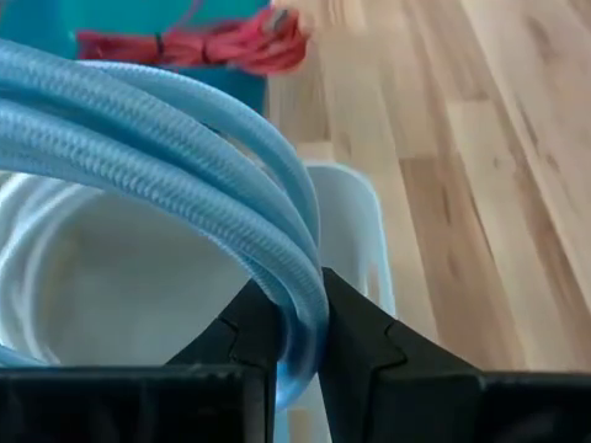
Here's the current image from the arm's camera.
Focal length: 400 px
Find which of pixel (334,170) and pixel (532,244) lies farther from the camera.
Answer: pixel (532,244)
How far is pixel (249,39) from where the picture was taken in inches? Just the number.
Answer: 9
What's the depth of pixel (373,272) in this frame in inches? Just the number.
Answer: 7
What is the distance between the camera and pixel (453,239) in inches? Just the number.
Answer: 11
Distance, pixel (249,39) to pixel (458,204) in inches? Just the number.
Answer: 7
Next, the distance between pixel (532,244) and pixel (91,105). Use inches. Just the number.
Answer: 11
Please tell me whether pixel (458,204) or pixel (91,105) is farther from the camera.
Answer: pixel (458,204)
